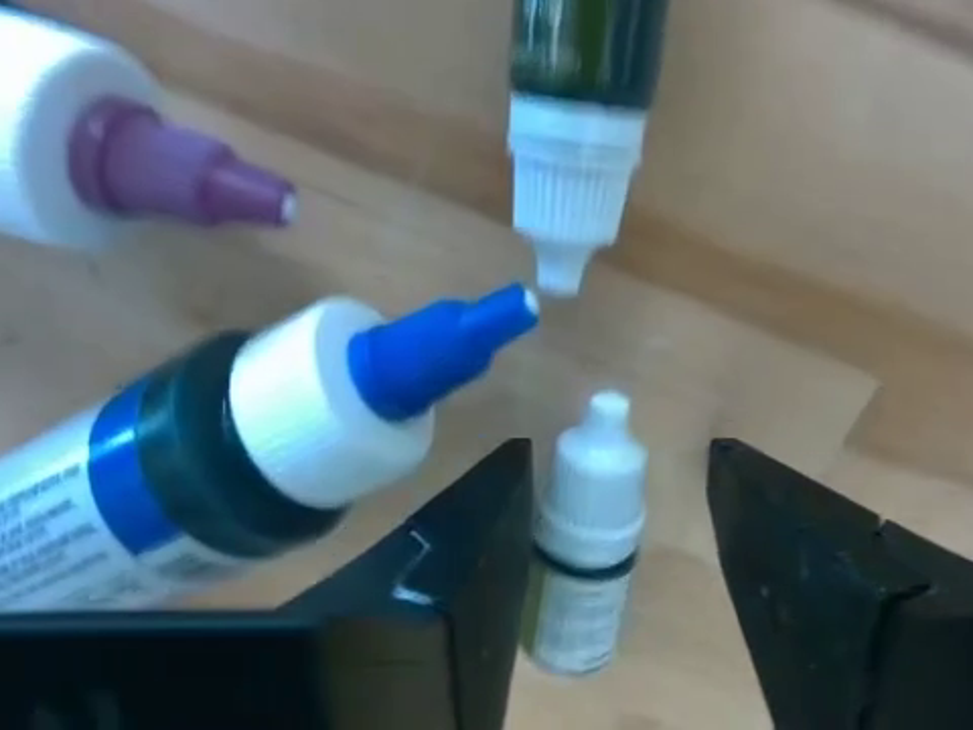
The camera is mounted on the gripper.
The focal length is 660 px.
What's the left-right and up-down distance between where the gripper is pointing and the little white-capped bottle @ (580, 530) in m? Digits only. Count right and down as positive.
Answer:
-0.010, +0.004
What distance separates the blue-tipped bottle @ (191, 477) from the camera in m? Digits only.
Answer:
0.083
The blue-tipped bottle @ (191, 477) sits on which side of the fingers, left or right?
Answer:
left
